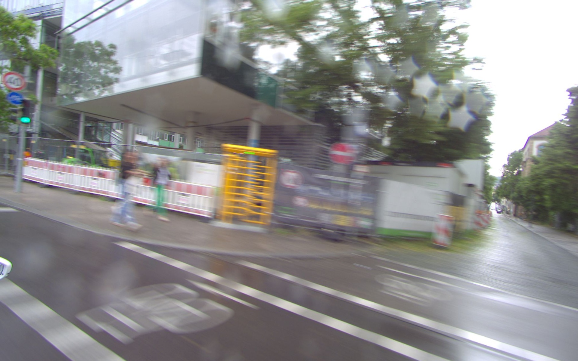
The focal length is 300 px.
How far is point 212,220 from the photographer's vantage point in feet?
29.2

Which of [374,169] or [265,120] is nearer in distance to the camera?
[374,169]

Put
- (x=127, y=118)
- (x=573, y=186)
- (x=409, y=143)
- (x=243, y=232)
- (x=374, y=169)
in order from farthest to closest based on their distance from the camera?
(x=573, y=186) → (x=127, y=118) → (x=409, y=143) → (x=374, y=169) → (x=243, y=232)

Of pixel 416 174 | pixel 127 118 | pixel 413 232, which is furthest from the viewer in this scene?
pixel 127 118

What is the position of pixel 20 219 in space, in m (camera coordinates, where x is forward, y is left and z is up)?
(6.70, 6.09, -0.67)

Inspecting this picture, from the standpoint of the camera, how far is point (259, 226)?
345 inches

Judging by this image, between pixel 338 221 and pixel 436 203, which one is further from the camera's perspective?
pixel 436 203

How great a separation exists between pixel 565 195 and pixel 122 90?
125ft

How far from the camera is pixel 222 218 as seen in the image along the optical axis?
9224mm

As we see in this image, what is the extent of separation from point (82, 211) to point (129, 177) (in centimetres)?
255

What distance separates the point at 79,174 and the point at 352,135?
10334 mm

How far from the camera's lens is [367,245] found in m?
8.81

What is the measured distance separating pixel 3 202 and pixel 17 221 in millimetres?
3073

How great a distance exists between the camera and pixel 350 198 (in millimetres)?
9377

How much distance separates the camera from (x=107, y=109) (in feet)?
56.4

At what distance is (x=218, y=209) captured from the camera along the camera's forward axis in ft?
30.5

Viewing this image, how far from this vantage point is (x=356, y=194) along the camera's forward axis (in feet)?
29.5

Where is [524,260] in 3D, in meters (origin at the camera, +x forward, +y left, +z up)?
(10.35, -8.15, -2.40)

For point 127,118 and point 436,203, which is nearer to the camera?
point 436,203

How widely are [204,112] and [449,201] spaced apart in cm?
1251

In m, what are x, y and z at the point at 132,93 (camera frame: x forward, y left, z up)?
(13.46, 7.18, 4.14)

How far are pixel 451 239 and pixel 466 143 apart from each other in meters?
9.06

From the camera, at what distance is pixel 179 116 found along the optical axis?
57.6 ft
